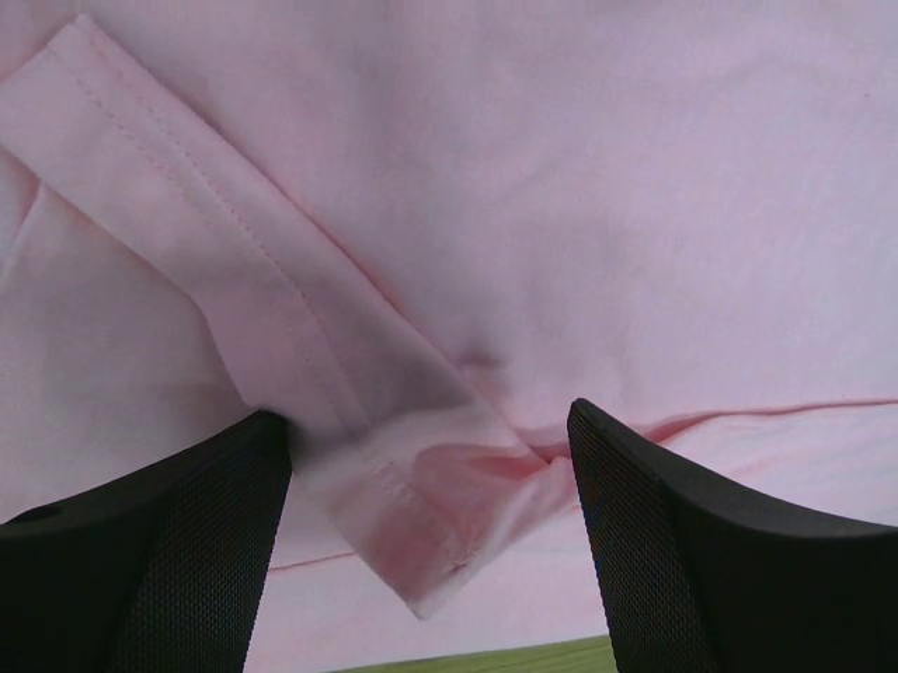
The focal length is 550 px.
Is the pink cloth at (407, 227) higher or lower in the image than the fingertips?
higher
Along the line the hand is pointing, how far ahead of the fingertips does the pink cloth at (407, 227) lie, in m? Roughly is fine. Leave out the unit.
0.03
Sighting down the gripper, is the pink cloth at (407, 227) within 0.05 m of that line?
yep
